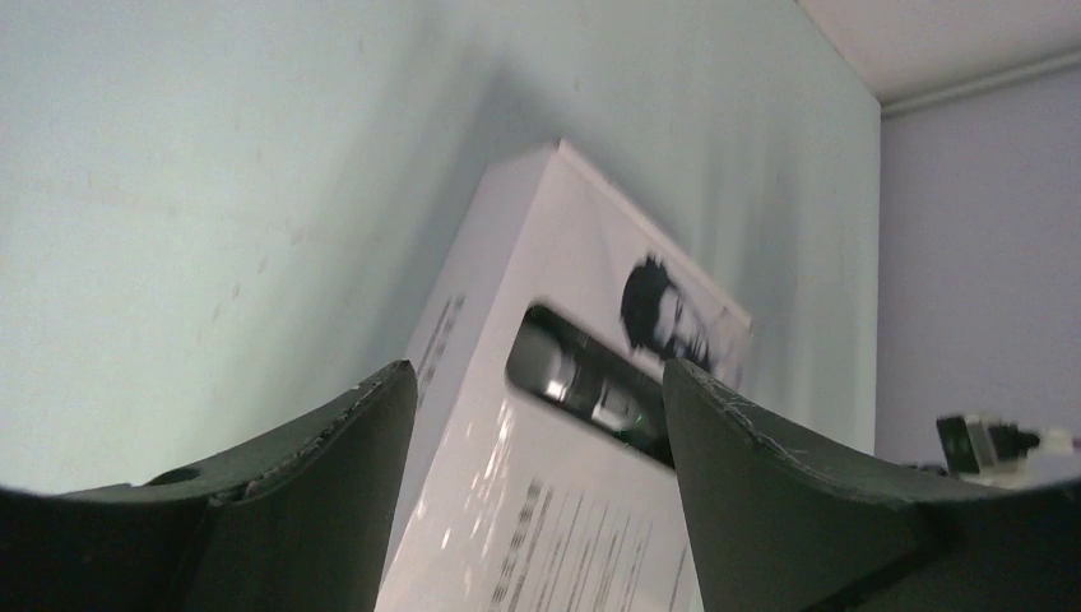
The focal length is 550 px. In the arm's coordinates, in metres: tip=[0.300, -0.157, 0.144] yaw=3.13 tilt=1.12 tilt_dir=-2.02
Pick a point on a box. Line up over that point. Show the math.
Box: pixel (538, 517)
Where the gripper would land: (341, 366)
Gap right in the image ≈ 0.069 m
Gap up in the image ≈ -0.068 m
Image right, in the arm's axes = (cos(yaw), sin(yaw)) = (cos(3.13), sin(3.13)) = (-1.000, 0.012)
Image up, in the arm's axes = (-sin(yaw), cos(yaw)) = (-0.012, -1.000)
Move = gap right × image right + gap up × image up = 0.069 × (-1.000, 0.012) + (-0.068) × (-0.012, -1.000) = (-0.068, 0.069) m
Goal = tip + move = (0.300, -0.157) + (-0.068, 0.069) = (0.232, -0.088) m
Distance to move = √((-0.068)² + 0.069²) = 0.097 m
Already lined up (within 0.02 m)? 0.097 ≥ 0.02, so no
